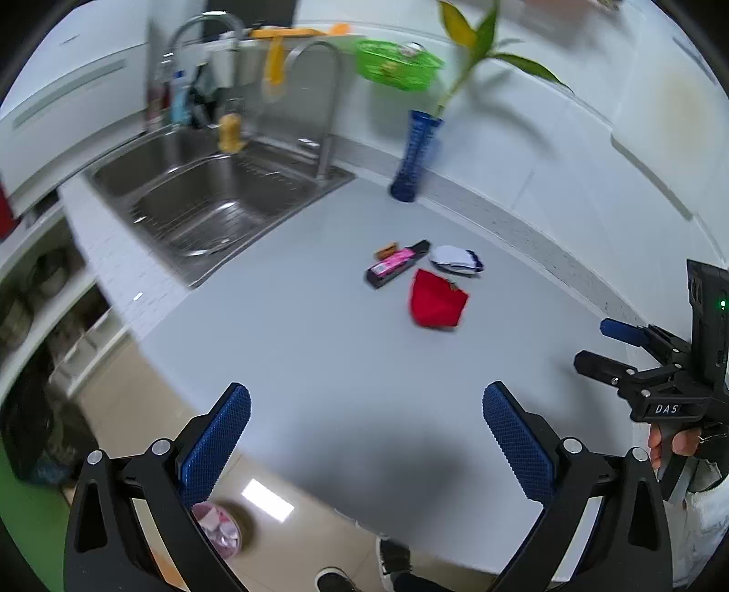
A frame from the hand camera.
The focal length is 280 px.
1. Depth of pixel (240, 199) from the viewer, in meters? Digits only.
0.593
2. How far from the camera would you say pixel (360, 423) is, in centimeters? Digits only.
25.0
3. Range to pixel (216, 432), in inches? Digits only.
3.0
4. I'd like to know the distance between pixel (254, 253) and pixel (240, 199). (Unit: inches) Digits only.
13.6
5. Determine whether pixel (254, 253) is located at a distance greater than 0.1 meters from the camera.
yes
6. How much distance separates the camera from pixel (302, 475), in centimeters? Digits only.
20.8
